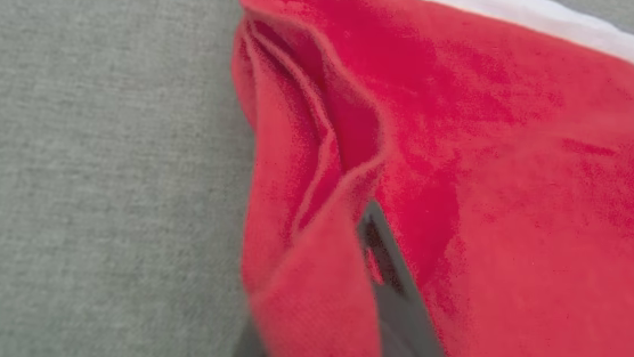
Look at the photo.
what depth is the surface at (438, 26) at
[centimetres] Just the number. 16.0
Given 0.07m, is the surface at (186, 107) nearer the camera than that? no
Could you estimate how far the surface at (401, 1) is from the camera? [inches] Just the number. 6.4
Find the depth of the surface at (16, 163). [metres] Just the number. 0.139
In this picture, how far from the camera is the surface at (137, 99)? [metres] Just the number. 0.156
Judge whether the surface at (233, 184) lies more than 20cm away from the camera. no
